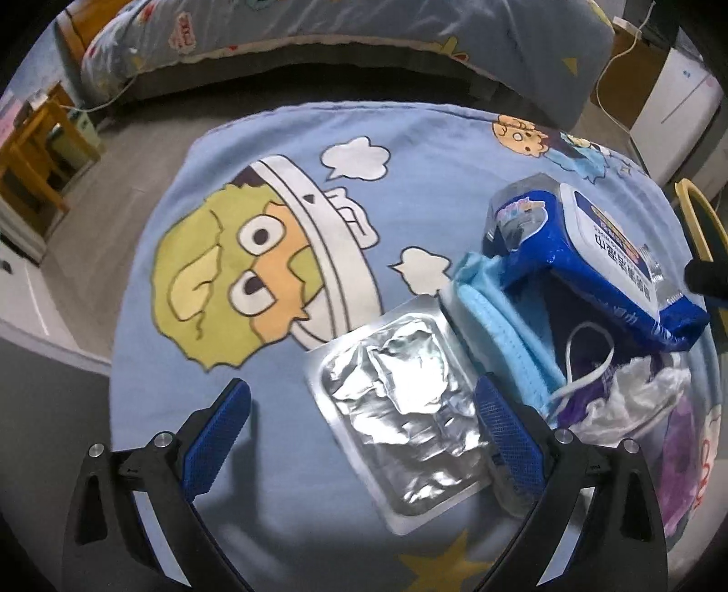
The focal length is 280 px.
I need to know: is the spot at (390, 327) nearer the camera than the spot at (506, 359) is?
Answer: no
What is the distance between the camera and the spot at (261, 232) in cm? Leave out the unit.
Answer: 15.3
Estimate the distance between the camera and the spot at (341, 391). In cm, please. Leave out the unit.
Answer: 11.8
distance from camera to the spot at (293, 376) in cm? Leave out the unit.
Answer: 12.3
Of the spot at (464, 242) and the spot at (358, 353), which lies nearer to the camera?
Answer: spot at (358, 353)
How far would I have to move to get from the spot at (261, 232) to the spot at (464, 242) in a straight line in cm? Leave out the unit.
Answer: 11.7
